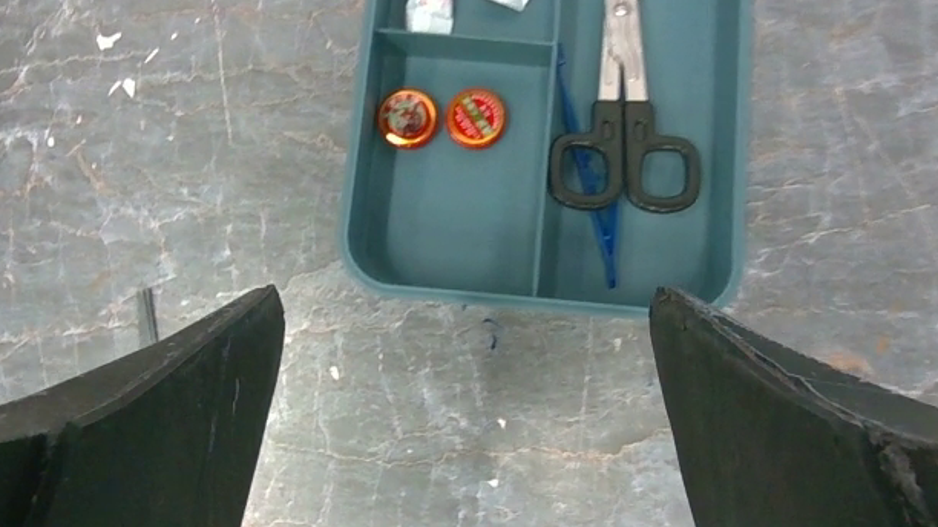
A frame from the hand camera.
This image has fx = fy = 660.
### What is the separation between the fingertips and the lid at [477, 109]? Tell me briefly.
6 in from the fingertips.

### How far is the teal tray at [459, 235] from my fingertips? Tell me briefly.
About 5 in from the teal tray.

